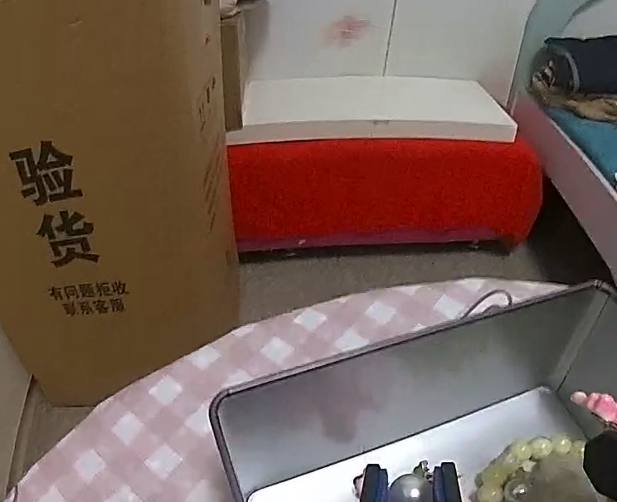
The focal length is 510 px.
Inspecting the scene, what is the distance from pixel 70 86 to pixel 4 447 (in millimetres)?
684

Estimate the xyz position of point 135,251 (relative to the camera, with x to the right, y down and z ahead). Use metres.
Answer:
(-0.278, -0.008, 0.793)

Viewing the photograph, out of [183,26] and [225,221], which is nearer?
[183,26]

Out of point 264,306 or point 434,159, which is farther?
point 264,306

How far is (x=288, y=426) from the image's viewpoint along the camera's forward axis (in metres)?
0.153

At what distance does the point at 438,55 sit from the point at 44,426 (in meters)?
1.349

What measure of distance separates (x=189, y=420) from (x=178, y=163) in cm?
55.9

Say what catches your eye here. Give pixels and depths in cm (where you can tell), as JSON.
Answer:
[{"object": "tall cardboard box", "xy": [80, 169], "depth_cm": 68.7}, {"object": "silver metal tin", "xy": [379, 393], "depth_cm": 15.9}, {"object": "green bead bracelet", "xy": [545, 460]}, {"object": "red bench", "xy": [379, 186], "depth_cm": 117.8}, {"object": "large grey pearl earring", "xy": [410, 494], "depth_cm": 16.5}]

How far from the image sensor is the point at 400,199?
1206 mm

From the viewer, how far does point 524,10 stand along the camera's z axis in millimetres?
1234

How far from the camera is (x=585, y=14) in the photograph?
120.8 cm

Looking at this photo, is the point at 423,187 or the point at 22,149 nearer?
the point at 22,149

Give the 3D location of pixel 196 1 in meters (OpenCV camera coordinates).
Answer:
(-0.171, -0.355, 0.656)

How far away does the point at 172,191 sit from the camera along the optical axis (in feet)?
2.402

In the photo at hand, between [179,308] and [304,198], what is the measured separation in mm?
433

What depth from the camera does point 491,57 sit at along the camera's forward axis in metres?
1.337

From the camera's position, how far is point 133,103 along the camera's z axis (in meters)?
0.636

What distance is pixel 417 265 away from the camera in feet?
4.359
